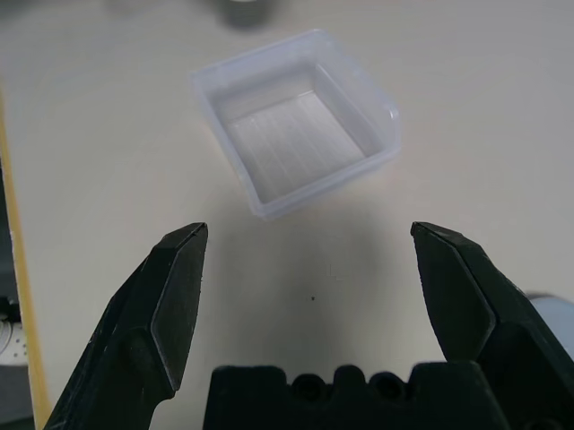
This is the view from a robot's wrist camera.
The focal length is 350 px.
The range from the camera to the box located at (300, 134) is 24 cm.
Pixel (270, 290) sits 19 cm from the camera.
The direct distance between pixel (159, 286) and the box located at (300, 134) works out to 18 cm.
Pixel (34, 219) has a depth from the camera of 21 cm.
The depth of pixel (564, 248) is 19 cm.
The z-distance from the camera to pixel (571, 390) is 6 cm.
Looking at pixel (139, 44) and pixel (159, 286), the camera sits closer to pixel (159, 286).
